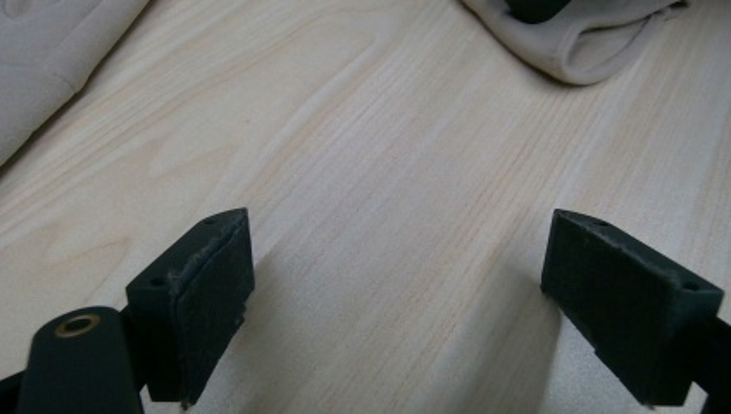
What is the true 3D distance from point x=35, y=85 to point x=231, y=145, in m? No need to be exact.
Approximately 0.07 meters
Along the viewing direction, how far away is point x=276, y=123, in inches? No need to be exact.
Approximately 5 inches
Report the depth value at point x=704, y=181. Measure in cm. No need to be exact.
Approximately 12 centimeters
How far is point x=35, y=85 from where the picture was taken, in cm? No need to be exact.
Approximately 13 centimeters
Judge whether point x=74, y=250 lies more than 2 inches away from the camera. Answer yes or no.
Yes
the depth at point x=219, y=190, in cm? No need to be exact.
Approximately 12 centimeters
